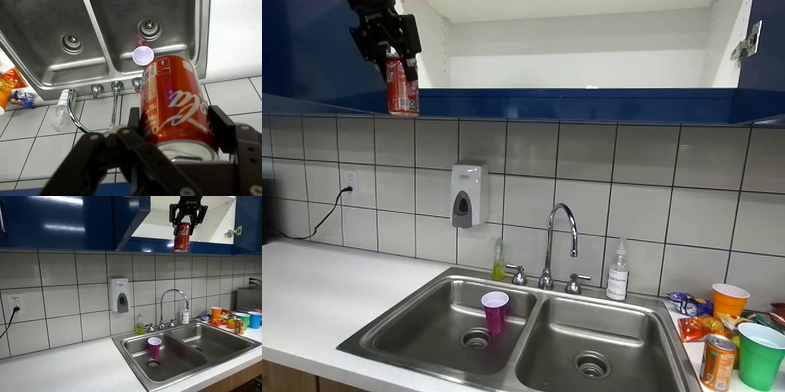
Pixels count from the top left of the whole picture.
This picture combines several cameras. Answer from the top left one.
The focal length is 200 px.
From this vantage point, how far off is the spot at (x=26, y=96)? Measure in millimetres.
The spot at (x=26, y=96) has a depth from the camera of 1028 mm.
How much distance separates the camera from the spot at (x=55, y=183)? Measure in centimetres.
The estimated depth of the spot at (x=55, y=183) from the camera is 8.4 cm.
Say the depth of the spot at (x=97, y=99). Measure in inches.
In this image, the depth of the spot at (x=97, y=99) is roughly 41.1 in.
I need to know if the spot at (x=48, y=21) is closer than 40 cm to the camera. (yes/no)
No.
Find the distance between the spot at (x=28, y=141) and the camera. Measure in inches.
Seen from the camera, the spot at (x=28, y=141) lies at a depth of 37.0 in.
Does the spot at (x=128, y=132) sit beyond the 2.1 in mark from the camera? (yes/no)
Yes.
